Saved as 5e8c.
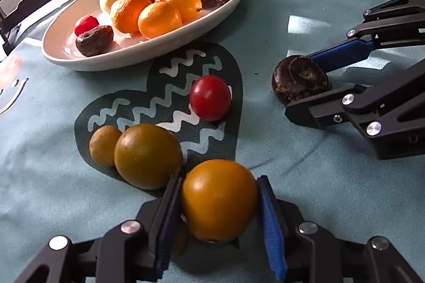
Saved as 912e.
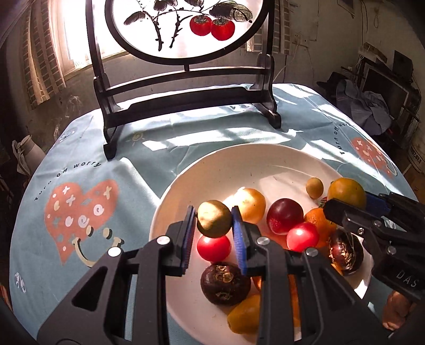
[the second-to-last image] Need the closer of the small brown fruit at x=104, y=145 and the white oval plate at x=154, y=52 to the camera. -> The small brown fruit.
